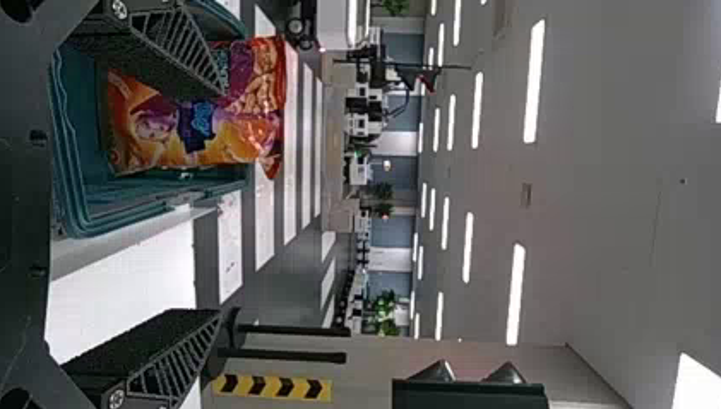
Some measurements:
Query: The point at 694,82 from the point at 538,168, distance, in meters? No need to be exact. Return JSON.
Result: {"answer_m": 1.9}
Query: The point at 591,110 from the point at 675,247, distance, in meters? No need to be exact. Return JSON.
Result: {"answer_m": 1.3}
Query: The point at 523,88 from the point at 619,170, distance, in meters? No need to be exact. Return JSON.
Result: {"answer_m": 2.1}
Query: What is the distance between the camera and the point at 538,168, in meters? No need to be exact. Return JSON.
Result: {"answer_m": 3.8}
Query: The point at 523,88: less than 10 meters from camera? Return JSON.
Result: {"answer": true}
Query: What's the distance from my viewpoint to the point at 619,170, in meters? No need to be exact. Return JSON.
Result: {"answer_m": 2.5}
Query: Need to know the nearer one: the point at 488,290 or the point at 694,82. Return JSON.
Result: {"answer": "point at 694,82"}
